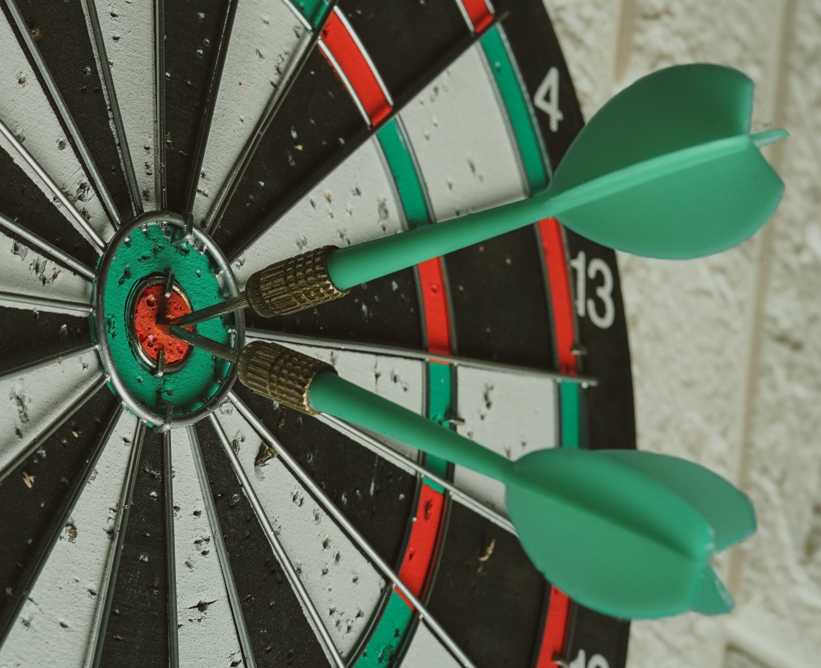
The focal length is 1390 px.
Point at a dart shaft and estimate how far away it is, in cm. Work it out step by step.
Pixel: (429, 242)
Opposite edges: (329, 273), (547, 204)
Size in the image = sqrt((547 - 329)^2 + (273 - 204)^2) = 229 px
Actual size: about 3.3 cm
Distance from the camera = focal length * actual size / size in the image = 1390 * 3.3 / 229 = 20.0 cm
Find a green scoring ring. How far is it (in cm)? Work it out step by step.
Pixel: (200, 291)
Opposite edges: (153, 212), (176, 424)
Size in the image = sqrt((176 - 153)^2 + (424 - 212)^2) = 213 px
Actual size: about 3.6 cm
Distance from the camera = focal length * actual size / size in the image = 1390 * 3.6 / 213 = 23.5 cm
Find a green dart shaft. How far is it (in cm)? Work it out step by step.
Pixel: (518, 212)
Opposite edges: (331, 275), (781, 130)
Size in the image = sqrt((781 - 331)^2 + (275 - 130)^2) = 473 px
Actual size: about 6.8 cm
Distance from the camera = focal length * actual size / size in the image = 1390 * 6.8 / 473 = 20.0 cm
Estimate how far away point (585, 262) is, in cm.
30.9
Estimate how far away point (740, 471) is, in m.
0.353
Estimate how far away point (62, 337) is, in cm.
22.1
